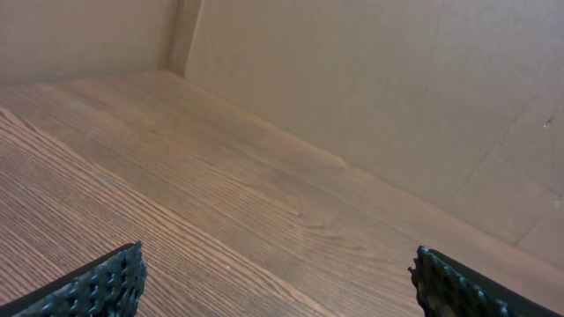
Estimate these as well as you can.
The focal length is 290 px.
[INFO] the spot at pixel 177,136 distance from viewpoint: 47.1 centimetres.
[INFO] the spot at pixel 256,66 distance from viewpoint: 63.2 centimetres.
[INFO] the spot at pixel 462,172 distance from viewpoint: 55.8 centimetres.
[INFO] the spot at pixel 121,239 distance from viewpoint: 27.7 centimetres.
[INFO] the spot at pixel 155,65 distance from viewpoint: 69.3 centimetres.
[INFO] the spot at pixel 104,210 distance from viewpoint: 29.8 centimetres.
